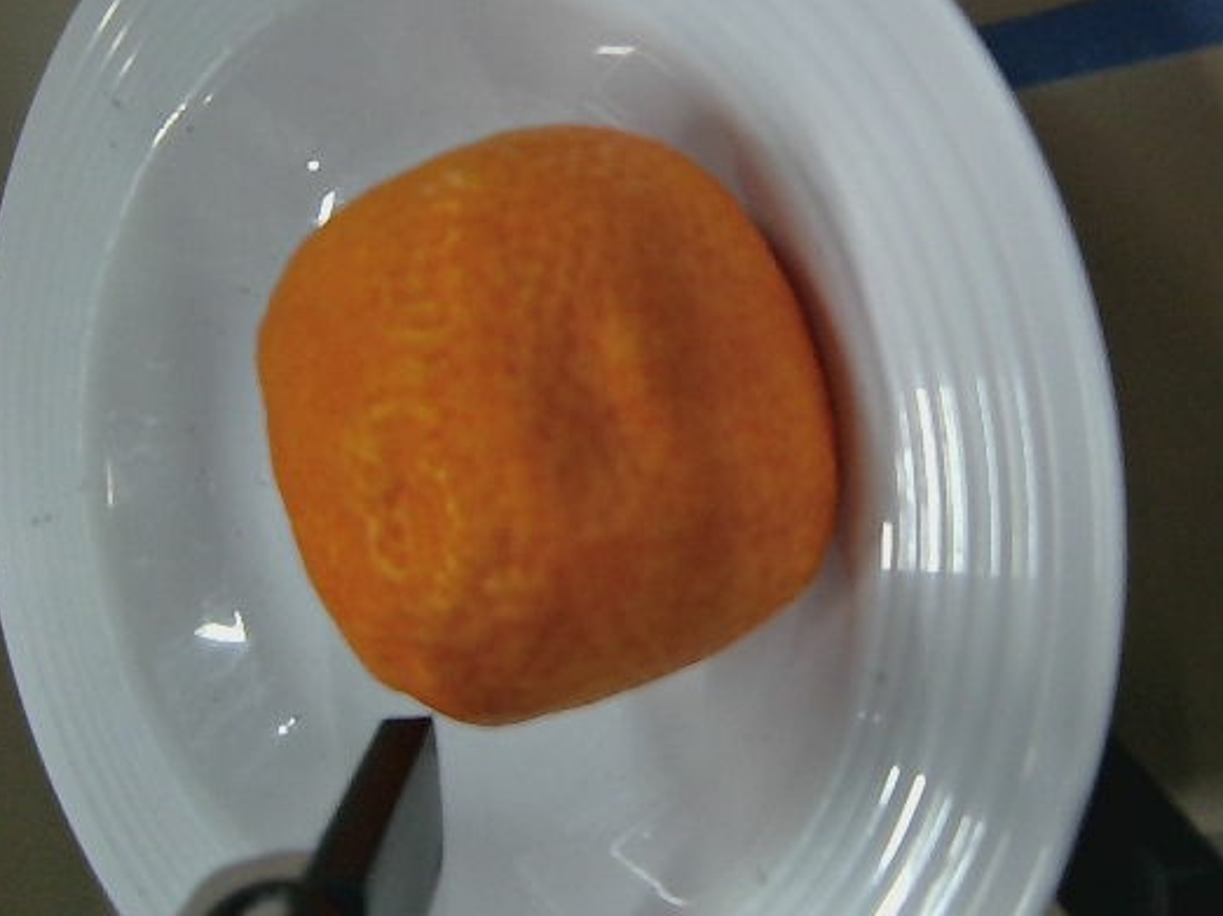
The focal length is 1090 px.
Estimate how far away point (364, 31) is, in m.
0.184
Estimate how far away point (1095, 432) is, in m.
0.119
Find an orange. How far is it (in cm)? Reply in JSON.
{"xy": [547, 406], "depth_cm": 11.2}
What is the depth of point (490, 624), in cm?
11.2
